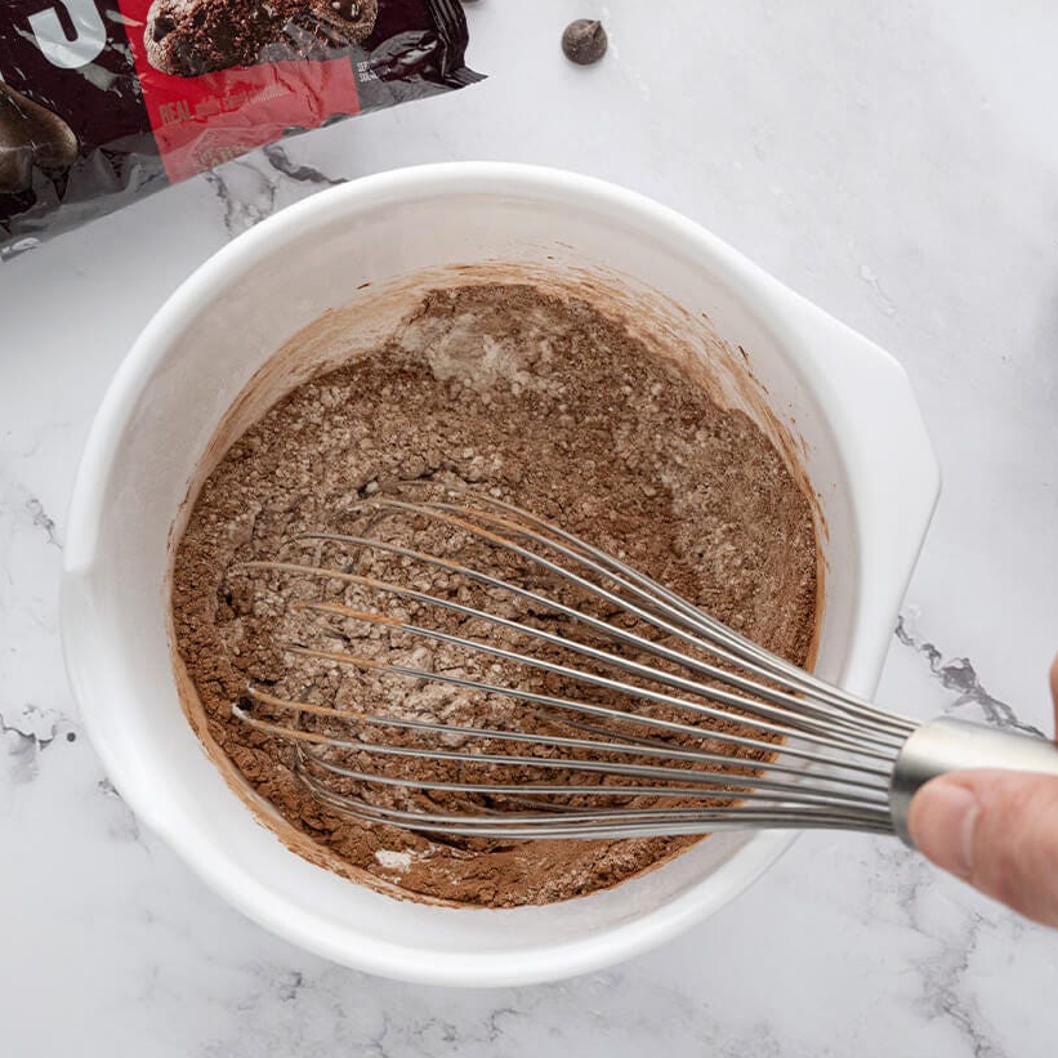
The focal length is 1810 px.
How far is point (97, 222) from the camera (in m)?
0.488
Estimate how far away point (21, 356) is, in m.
0.489
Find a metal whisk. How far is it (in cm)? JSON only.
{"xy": [574, 693], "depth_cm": 44.4}
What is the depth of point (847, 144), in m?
0.487
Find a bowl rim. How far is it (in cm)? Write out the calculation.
Position in the image: (262, 253)
Opposite edges: (209, 884), (706, 230)
Apparent size = √((706 - 209)² + (884 - 230)²) = 821 px
True size ≈ 17.9 cm
Depth = focal length × true size / apparent size = 1810 × 17.9 / 821 = 39.5 cm
